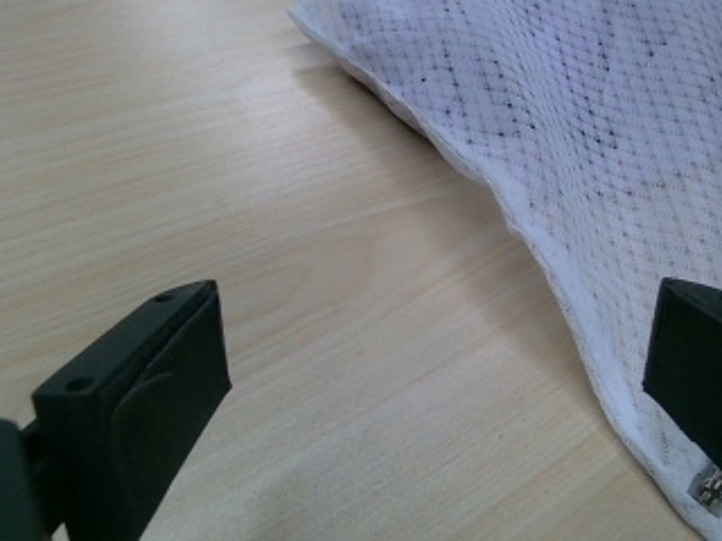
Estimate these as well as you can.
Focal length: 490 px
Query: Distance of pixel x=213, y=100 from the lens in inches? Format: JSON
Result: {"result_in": 9.9}
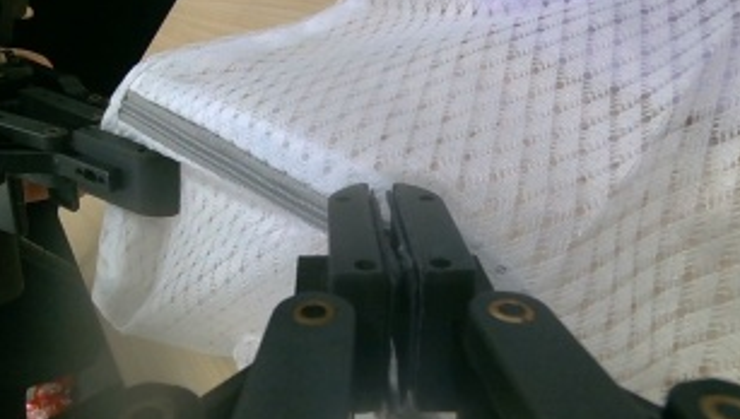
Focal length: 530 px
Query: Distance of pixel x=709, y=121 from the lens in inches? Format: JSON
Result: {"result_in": 4.9}
